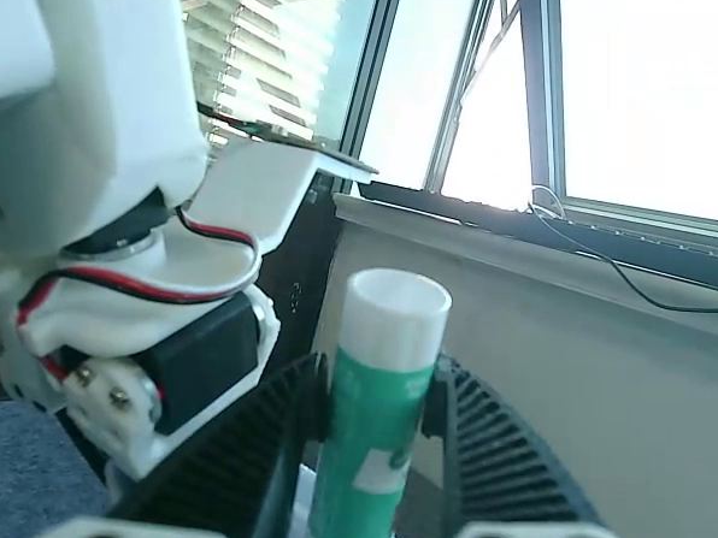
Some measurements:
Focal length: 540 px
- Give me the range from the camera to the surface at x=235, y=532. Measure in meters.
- Somewhere near 0.080 m.
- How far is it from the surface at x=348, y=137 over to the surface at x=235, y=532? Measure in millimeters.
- About 714 mm.
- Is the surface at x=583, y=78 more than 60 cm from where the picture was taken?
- Yep.
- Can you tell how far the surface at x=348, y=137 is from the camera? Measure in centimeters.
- 75.9 cm from the camera.
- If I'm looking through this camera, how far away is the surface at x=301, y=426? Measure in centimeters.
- Roughly 11.3 cm from the viewpoint.
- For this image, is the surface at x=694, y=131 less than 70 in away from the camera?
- Yep.
